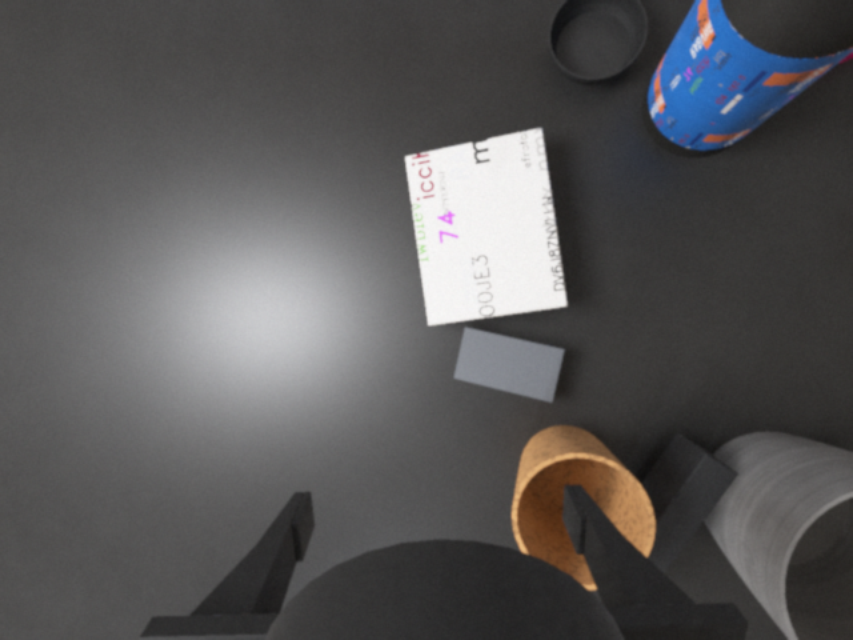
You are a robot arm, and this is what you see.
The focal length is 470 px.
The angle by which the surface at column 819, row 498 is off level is 90°.
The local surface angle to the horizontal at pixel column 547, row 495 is 1°.
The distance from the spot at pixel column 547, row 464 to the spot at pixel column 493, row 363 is 0.080 metres.
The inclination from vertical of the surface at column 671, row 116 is 0°.
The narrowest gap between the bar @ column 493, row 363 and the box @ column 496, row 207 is 0.004 metres.
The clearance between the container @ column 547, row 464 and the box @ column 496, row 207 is 0.075 metres.
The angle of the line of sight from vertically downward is 11°.
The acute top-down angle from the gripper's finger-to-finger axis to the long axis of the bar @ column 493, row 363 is 14°.
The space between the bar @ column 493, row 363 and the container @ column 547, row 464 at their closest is 0.018 metres.
